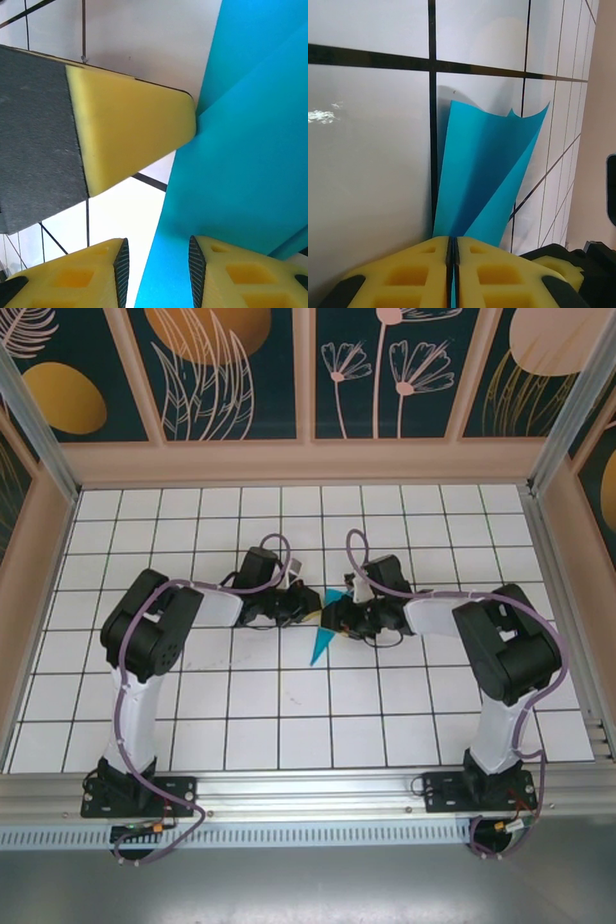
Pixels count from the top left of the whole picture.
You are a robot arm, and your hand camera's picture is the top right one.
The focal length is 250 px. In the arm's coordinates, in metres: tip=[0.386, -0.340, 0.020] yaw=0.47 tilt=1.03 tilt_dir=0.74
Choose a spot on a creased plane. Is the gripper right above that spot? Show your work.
Creased plane: at (482, 167)
Spot straight below the gripper: (429, 239)
Error right in the image ≈ 0.029 m
Error up in the image ≈ 0.024 m
Image right, in the arm's axes = (cos(yaw), sin(yaw)) = (cos(0.47), sin(0.47)) = (0.892, 0.453)
Image up, in the arm's axes = (-sin(yaw), cos(yaw)) = (-0.453, 0.892)
Move = error right · image right + error up · image up = 0.029 · (0.892, 0.453) + 0.024 · (-0.453, 0.892) = (0.015, 0.035) m
Goal = tip + move = (0.386, -0.340) + (0.015, 0.035) = (0.401, -0.305) m
Distance to move = √(0.015² + 0.035²) = 0.038 m
Lined up (within 0.02 m)? 0.038 ≥ 0.02, so no
